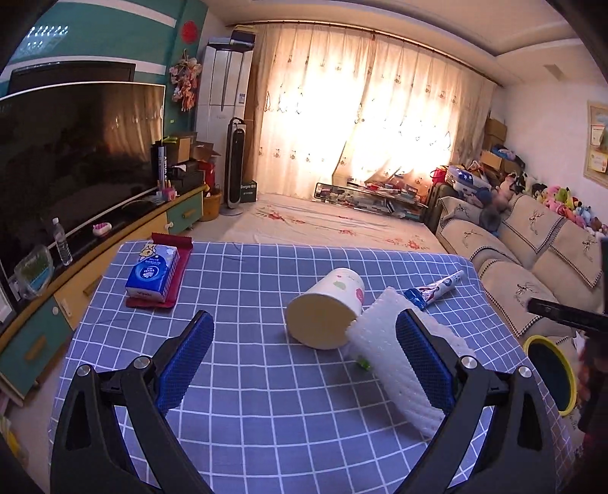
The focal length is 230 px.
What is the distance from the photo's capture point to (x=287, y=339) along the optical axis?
238 mm

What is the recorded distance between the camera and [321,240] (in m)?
1.647

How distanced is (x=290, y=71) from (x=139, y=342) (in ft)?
9.461

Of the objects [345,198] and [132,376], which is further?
[345,198]

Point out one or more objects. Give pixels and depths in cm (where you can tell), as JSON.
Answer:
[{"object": "white foam net sleeve", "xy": [384, 342]}, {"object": "television", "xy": [72, 159]}, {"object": "red tray", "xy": [182, 260], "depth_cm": 29.5}, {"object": "paper cup", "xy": [325, 308], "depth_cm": 21.1}, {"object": "sofa", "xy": [532, 247]}, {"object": "tissue pack", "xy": [151, 274], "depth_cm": 24.0}]

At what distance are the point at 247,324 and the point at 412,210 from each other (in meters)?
2.557

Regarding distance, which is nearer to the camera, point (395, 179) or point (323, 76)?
point (323, 76)

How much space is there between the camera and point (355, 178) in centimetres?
266.0

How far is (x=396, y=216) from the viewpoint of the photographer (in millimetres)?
2369

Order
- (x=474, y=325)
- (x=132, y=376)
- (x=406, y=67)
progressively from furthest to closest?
1. (x=406, y=67)
2. (x=474, y=325)
3. (x=132, y=376)

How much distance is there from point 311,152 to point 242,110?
3.060 feet

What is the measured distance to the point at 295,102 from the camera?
229.8 centimetres

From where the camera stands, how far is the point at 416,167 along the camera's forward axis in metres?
2.465

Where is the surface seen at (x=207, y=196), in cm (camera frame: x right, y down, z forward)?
(-89.2, -51.1, 204.8)

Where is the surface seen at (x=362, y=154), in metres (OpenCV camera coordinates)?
(0.710, -1.123, 2.506)

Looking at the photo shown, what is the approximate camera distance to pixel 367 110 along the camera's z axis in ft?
7.362

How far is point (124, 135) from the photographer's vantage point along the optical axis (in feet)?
3.622

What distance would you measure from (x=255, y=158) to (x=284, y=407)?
9.092 feet
